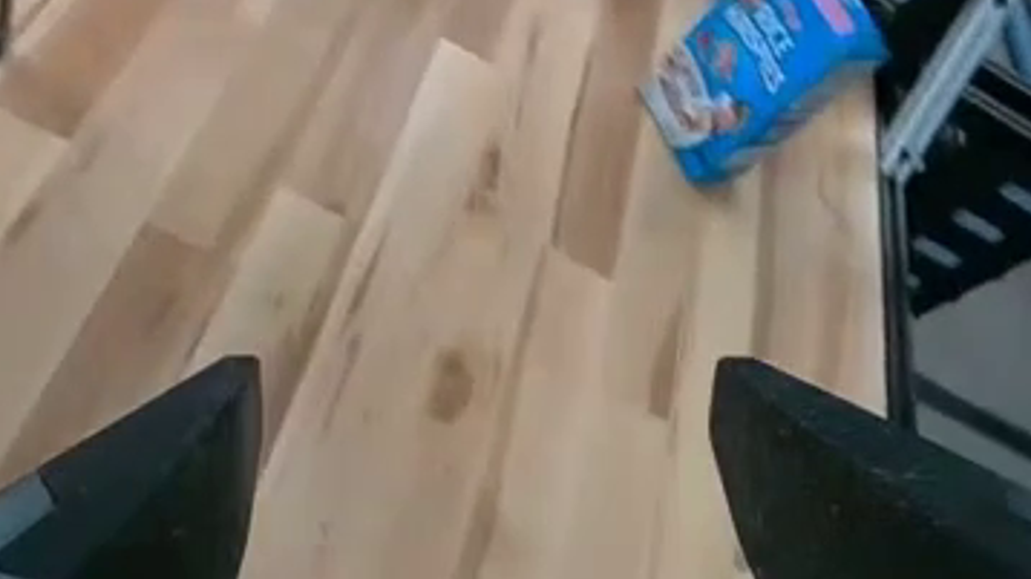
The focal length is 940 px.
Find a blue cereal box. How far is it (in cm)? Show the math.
Location: (784, 41)
Edges: (711, 6), (801, 122)
Size in pixels = sqrt((801 - 711)^2 + (122 - 6)^2) = 147 px
Physical size: about 8.2 cm
Depth = focal length * physical size / size in pixels = 940 * 8.2 / 147 = 52.4 cm
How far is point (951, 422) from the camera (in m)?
1.904
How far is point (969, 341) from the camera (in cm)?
205.6
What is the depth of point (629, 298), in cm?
49.0
